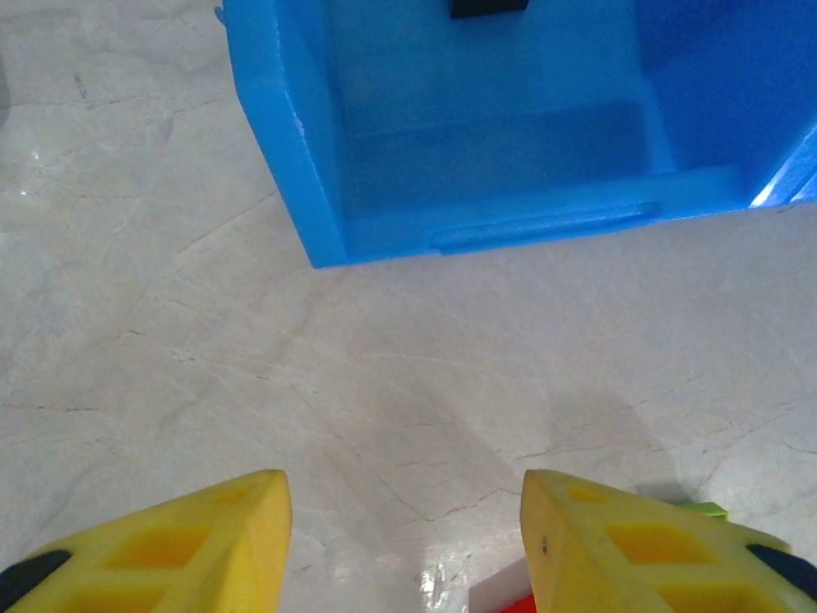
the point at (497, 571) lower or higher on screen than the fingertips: lower
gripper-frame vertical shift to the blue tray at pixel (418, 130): up: 0.047 meters
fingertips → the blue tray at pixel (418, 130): 0.161 meters
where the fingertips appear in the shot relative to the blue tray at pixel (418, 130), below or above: below
